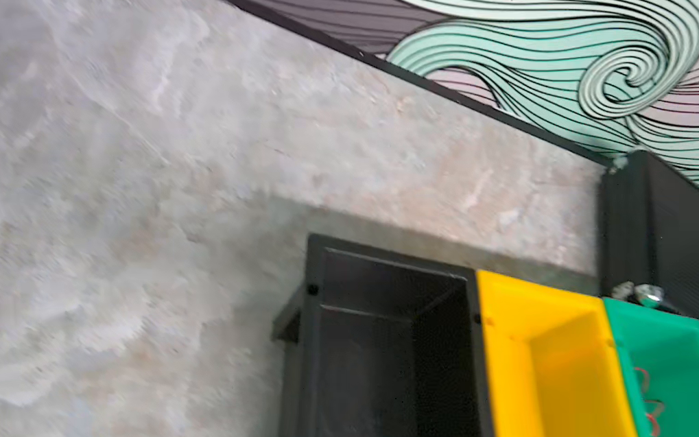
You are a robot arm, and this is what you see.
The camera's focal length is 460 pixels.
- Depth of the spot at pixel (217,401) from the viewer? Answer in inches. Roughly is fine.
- ~11 inches
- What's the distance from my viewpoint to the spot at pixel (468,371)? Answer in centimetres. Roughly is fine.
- ~28 centimetres
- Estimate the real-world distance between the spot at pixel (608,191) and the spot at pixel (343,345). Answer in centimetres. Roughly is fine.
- ~38 centimetres
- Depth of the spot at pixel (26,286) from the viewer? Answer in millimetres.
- ~282 millimetres
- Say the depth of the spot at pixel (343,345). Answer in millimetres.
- ~330 millimetres
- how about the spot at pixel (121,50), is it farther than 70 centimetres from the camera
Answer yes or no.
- no
